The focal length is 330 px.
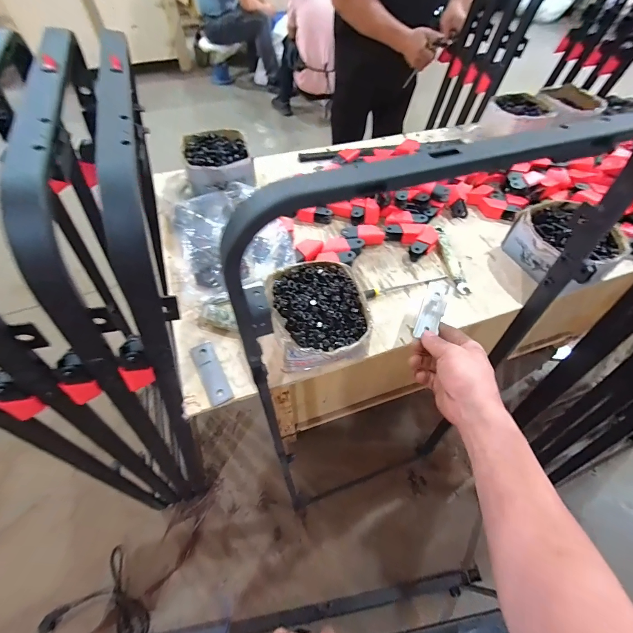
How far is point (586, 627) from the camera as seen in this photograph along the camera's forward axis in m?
0.25

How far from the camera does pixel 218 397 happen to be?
476mm

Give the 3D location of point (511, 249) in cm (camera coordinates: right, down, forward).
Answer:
(37.8, -13.0, 63.4)

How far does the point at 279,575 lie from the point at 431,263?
3.226 ft

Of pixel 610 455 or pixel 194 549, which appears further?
pixel 610 455

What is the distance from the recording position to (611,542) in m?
1.11

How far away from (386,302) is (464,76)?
2.802 feet

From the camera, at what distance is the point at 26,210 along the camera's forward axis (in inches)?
9.88

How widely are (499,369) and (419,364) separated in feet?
3.50

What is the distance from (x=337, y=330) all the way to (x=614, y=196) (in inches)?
14.87

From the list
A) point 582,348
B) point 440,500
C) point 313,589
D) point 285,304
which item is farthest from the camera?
point 440,500

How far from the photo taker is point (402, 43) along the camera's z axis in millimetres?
962

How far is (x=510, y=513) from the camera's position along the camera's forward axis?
0.31 meters

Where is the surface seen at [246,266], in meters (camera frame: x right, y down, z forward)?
(-0.126, -0.090, 0.591)

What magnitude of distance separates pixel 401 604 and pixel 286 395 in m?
0.64

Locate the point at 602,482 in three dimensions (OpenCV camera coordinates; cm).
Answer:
(101.7, 58.8, 116.3)

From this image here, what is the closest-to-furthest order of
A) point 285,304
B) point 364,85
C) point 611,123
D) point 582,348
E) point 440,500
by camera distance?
point 611,123
point 285,304
point 582,348
point 440,500
point 364,85

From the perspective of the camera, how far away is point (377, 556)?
3.197 ft

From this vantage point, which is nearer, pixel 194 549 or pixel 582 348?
pixel 582 348

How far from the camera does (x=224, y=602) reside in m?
0.93

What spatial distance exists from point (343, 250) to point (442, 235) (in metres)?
0.22

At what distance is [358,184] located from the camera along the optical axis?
25.5 cm
